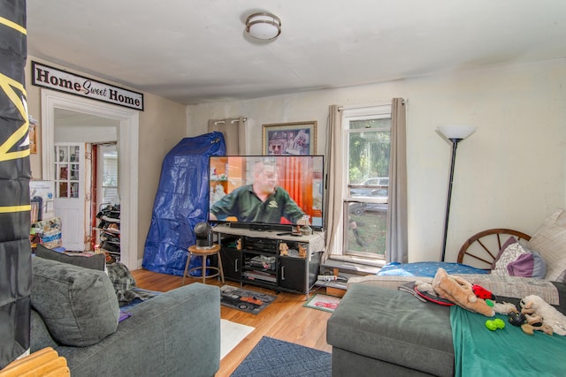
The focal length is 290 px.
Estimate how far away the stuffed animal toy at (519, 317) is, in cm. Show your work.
Edge pixels: (502, 302), (552, 334)
True span ≈ 33.4 cm
Span in the image = √((552 - 502)² + (334 - 302)²) = 59 px
Depth = focal length × true span / span in the image = 290 × 33.4 / 59 = 164.2 cm
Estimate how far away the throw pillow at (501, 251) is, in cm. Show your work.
Edge pixels: (517, 238), (491, 269)
True span ≈ 35.0 cm
Span in the image = √((517 - 491)² + (269 - 238)²) = 40 px
Depth = focal length × true span / span in the image = 290 × 35.0 / 40 = 253.8 cm
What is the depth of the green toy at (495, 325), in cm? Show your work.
Edge pixels: (485, 326), (505, 322)
True span ≈ 11.0 cm
Span in the image = √((505 - 485)² + (326 - 322)²) = 20 px
Depth = focal length × true span / span in the image = 290 × 11.0 / 20 = 159.5 cm
